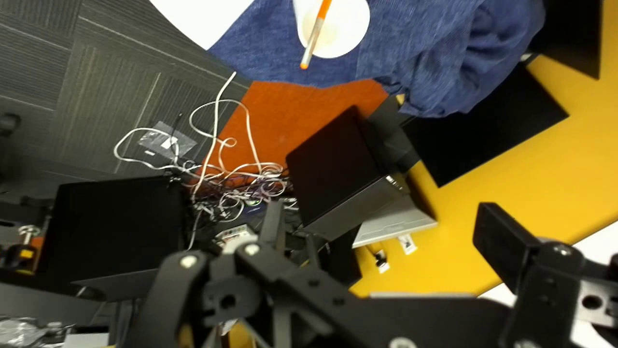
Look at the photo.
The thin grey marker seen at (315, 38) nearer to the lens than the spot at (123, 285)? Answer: Yes.
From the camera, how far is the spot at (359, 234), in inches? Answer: 68.8 in.
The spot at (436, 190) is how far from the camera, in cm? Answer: 186.9 cm.
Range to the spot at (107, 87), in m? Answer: 1.341 m.
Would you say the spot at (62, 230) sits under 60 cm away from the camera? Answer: No.
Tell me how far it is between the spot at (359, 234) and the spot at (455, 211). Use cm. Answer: 48.8 cm.
